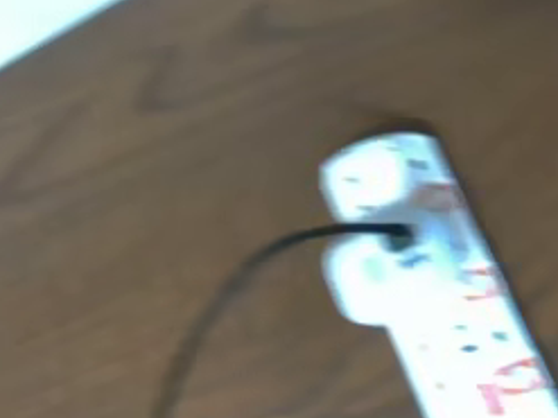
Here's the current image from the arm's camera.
(1) Next: point (37, 292) or point (486, 263), which is closer to the camera?
Solution: Point (486, 263).
(2) What's the range from the camera to point (10, 283)? A rough figure will do.
Solution: 55 cm.
(3) What distance separates point (179, 233) from the camera? A rough figure will do.
Solution: 51 cm.
